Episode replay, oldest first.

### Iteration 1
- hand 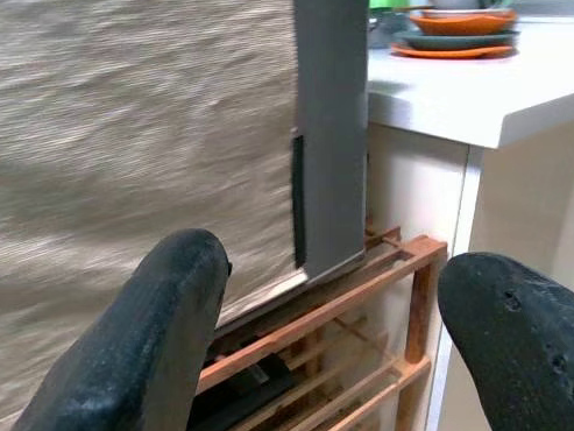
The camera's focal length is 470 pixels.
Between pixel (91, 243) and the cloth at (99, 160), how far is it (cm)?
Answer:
approx. 5.3 centimetres

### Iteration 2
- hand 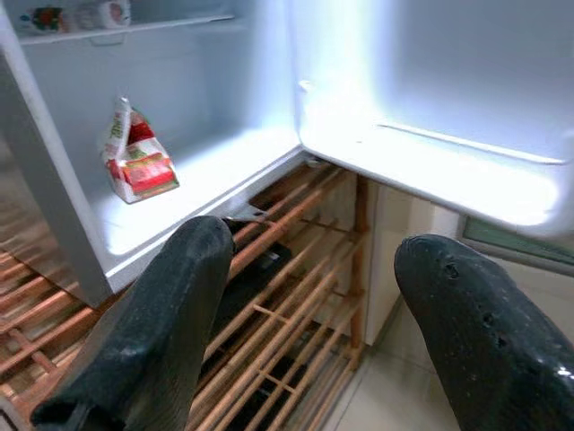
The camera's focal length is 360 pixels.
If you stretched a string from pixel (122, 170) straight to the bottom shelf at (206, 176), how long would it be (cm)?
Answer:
approx. 10.9 centimetres
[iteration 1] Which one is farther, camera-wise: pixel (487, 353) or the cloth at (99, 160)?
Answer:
the cloth at (99, 160)
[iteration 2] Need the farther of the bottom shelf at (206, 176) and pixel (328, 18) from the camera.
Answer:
the bottom shelf at (206, 176)
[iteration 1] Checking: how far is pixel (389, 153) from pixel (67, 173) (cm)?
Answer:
approx. 39.2 centimetres
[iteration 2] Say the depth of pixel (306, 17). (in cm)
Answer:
approx. 41.3 centimetres
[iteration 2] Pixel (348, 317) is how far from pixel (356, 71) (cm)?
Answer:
approx. 55.1 centimetres
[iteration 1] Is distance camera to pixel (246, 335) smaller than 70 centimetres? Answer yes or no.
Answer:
yes
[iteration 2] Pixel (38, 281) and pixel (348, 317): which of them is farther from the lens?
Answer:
pixel (348, 317)
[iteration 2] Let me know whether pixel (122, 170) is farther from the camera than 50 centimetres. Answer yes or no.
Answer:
no
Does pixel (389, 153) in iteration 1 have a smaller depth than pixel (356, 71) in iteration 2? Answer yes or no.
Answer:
no
